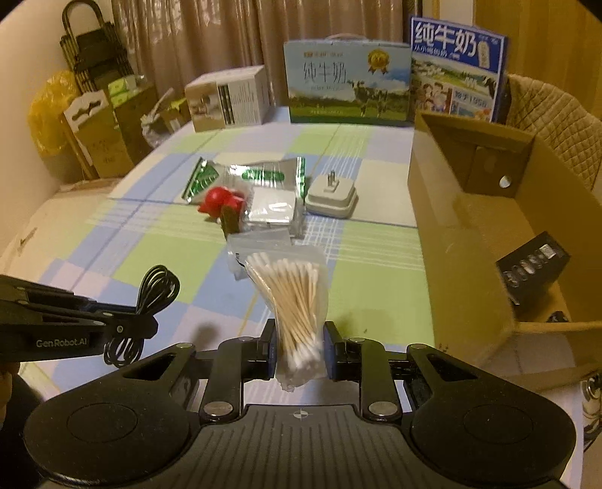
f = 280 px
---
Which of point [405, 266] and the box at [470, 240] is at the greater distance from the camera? Point [405, 266]
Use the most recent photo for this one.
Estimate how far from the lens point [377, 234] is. 0.349m
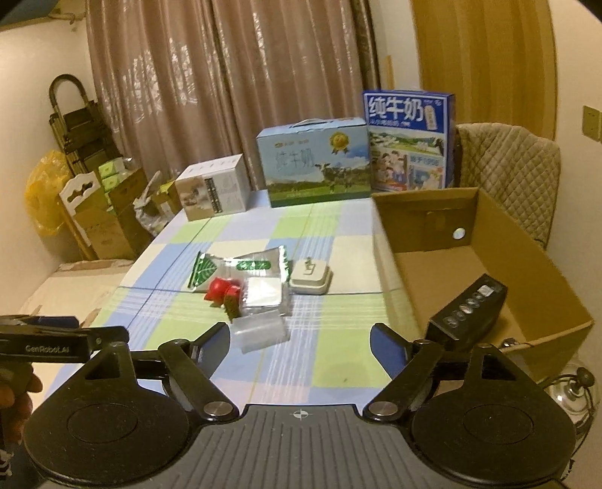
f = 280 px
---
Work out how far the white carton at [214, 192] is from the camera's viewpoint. 0.719m
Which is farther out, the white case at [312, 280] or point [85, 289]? Point [85, 289]
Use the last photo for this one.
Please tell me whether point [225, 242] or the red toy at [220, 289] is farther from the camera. Point [225, 242]
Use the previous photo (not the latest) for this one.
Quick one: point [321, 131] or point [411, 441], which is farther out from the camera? Point [321, 131]
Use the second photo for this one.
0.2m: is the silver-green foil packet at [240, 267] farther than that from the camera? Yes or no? Yes
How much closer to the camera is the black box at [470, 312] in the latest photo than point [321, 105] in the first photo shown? 0.284m
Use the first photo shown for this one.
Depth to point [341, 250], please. 0.336m
